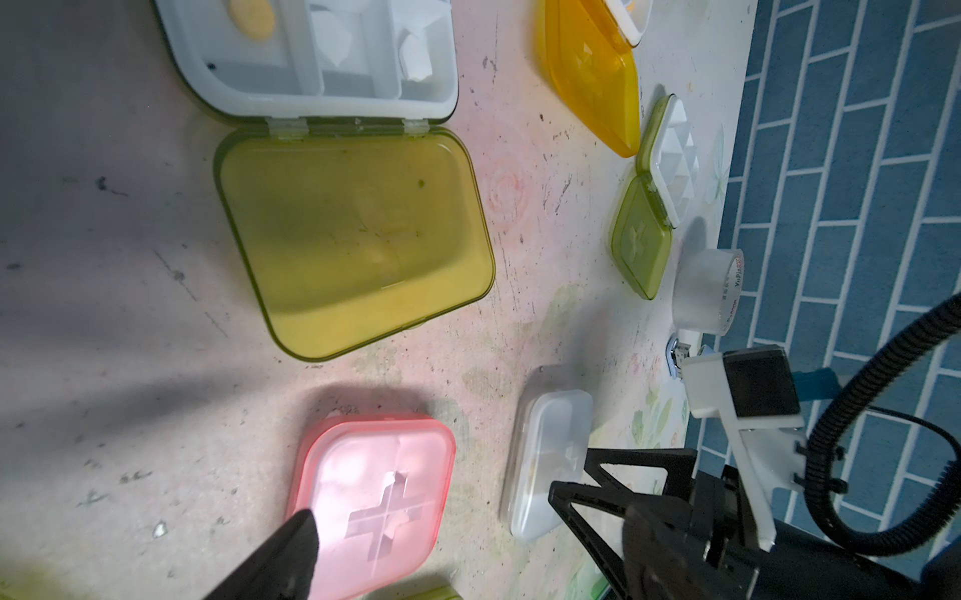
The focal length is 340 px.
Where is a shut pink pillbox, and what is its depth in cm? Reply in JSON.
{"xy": [371, 498], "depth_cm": 14.0}
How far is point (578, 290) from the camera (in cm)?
25.4
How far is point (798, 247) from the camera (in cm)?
45.8
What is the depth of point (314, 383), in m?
0.136
